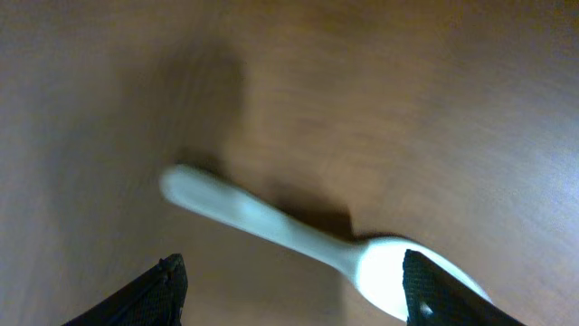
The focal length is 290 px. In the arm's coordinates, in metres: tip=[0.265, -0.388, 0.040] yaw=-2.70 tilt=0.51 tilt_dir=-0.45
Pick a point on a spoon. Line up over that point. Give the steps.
Spoon: at (368, 261)
Where the gripper would land: (317, 235)
Error right in the picture ≈ 0.023 m
Error up in the picture ≈ -0.009 m
Picture right, in the arm's axes = (cos(yaw), sin(yaw)) = (cos(-2.70), sin(-2.70)) = (-0.904, -0.427)
Picture up, in the arm's axes = (-sin(yaw), cos(yaw)) = (0.427, -0.904)
Move = error right · picture right + error up · picture up = 0.023 · (-0.904, -0.427) + (-0.009) · (0.427, -0.904) = (-0.025, -0.002) m
Target = tip + move = (0.265, -0.388) + (-0.025, -0.002) = (0.240, -0.390) m
Length of the move = √((-0.025)² + (-0.002)²) = 0.025 m
Lined up already (within 0.02 m)? 0.025 ≥ 0.02, so no
